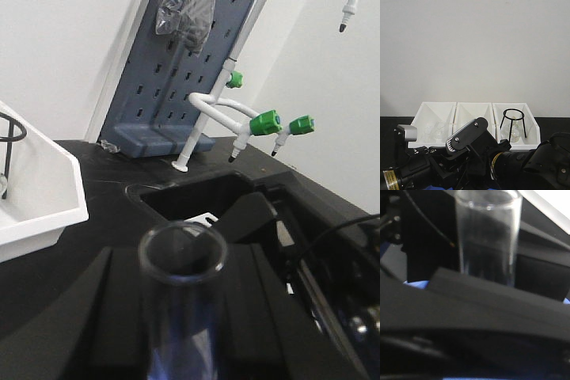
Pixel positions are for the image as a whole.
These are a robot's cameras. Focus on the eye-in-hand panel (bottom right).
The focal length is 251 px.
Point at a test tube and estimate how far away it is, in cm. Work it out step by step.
Pixel: (488, 233)
Edges: (457, 231), (518, 236)
Size in pixels = sqrt((518 - 457)^2 + (236 - 231)^2) = 61 px
Physical size: about 2.4 cm
Distance = focal length * physical size / size in pixels = 251 * 2.4 / 61 = 9.9 cm
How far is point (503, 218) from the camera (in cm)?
9.3
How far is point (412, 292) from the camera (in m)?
0.061
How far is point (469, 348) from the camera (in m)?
0.064
